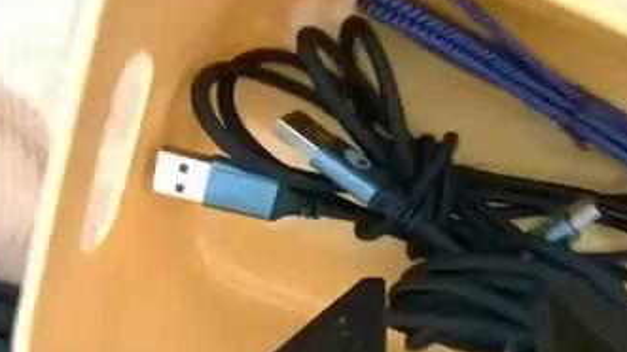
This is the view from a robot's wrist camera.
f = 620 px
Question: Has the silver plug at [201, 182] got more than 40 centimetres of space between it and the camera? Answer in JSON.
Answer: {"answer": false}

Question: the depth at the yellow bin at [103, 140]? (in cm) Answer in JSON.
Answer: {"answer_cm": 13.3}

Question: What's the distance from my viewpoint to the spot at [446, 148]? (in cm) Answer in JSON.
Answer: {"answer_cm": 16.4}

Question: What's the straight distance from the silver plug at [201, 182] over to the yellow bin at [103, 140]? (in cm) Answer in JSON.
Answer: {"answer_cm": 3.2}

